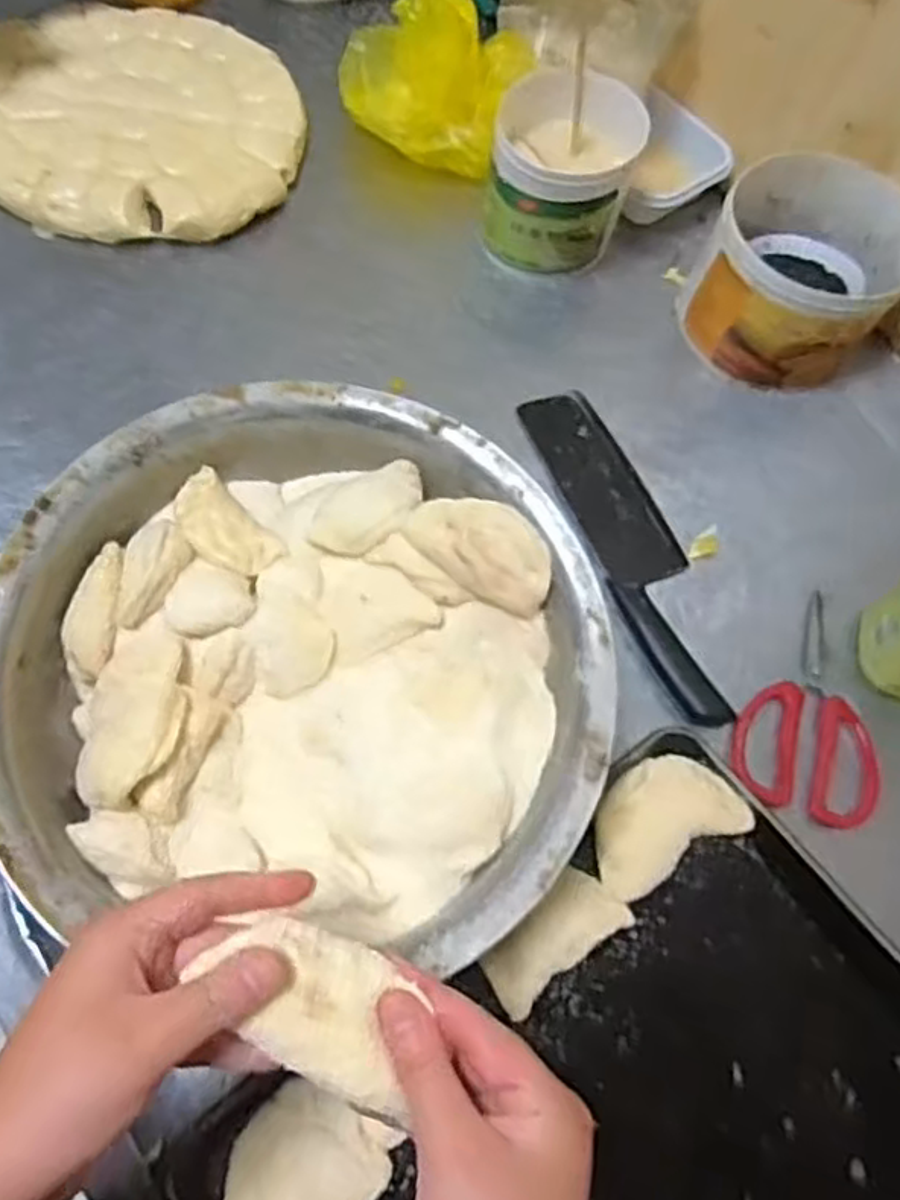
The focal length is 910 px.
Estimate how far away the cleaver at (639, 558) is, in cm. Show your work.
Edges: (555, 394), (728, 725)
Real size ≈ 27.8 cm
Size in the image = √((728 - 555)² + (725 - 394)²) = 373 px
Distance from the camera = focal length × real size / size in the image = 910 × 27.8 / 373 = 67.8 cm
